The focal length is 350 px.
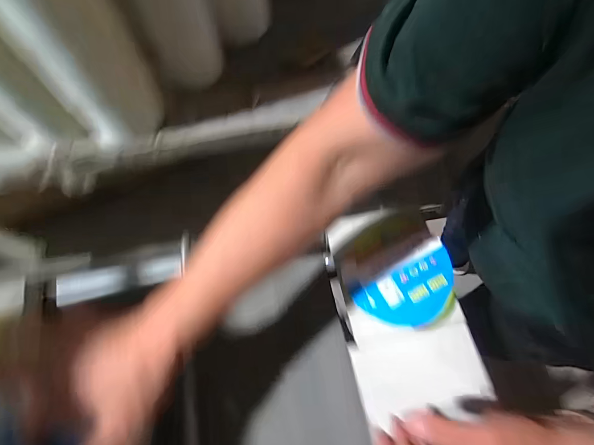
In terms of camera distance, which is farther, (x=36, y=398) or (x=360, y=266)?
(x=360, y=266)

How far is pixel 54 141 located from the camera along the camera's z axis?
0.66 meters

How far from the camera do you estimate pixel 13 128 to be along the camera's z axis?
0.64 m

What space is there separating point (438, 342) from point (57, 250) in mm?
1108

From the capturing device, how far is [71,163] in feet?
2.27

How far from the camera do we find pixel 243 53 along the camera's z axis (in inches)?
30.18

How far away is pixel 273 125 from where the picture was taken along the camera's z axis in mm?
685

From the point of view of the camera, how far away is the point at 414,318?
39.8 centimetres

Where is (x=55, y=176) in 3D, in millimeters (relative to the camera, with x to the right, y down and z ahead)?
(-480, -91, 704)

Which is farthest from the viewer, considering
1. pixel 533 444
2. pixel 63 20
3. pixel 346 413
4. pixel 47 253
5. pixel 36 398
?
pixel 47 253

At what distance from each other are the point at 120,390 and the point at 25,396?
0.226ft

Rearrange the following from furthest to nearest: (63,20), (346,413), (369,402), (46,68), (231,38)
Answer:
(231,38) > (63,20) > (46,68) > (346,413) > (369,402)

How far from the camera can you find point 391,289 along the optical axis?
1.360 feet

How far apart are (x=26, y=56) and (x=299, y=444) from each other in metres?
0.63

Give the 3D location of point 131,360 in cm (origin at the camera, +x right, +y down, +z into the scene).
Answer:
(-13.2, 11.0, 28.3)

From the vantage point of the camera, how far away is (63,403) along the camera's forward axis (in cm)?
27.2

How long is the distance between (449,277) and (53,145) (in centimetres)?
71.4

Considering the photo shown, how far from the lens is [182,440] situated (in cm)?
38.2

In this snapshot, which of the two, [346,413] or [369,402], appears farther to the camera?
[346,413]

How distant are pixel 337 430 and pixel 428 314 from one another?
0.557 feet

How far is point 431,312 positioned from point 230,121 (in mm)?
497

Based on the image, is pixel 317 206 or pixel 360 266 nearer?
pixel 317 206

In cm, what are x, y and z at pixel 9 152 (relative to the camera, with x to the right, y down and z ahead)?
(-54.7, -13.2, 67.4)
